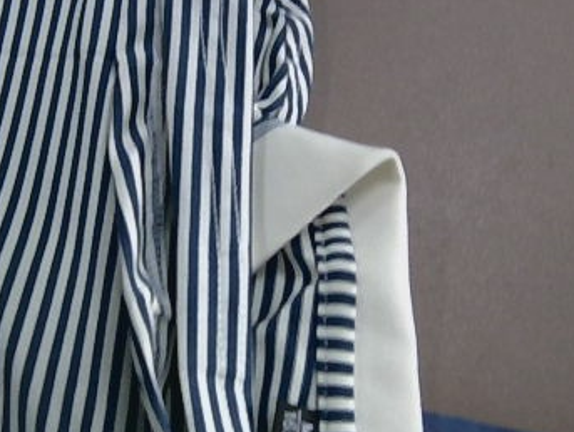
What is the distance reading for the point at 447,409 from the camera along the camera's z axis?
0.759 ft

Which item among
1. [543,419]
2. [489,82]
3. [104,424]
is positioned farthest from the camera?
[489,82]

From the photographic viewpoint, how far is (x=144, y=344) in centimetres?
19.4

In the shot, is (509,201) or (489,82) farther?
(489,82)

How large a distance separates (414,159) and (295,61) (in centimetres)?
5.4

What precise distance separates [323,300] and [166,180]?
0.197 ft

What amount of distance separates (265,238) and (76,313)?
0.06 m

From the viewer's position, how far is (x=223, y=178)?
233 mm

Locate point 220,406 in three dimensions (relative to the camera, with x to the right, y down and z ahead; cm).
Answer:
(-1.8, 5.1, 20.4)

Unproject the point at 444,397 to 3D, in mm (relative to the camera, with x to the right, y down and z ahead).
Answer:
(46, 54, 233)

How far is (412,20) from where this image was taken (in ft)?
0.99

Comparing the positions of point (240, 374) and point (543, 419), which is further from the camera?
point (543, 419)

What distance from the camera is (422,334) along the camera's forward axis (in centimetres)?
24.2

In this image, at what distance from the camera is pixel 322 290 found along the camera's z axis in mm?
228

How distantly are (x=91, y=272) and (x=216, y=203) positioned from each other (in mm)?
42

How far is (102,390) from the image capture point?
20.6 cm

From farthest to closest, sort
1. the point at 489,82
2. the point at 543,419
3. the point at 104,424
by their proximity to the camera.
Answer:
the point at 489,82
the point at 543,419
the point at 104,424

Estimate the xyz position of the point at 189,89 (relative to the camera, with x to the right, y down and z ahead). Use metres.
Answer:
(-0.031, -0.040, 0.246)

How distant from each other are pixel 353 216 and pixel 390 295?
2.7 cm

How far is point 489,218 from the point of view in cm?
26.4

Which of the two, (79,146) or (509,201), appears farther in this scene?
(509,201)

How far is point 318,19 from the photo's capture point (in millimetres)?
295

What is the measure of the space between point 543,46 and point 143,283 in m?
0.18
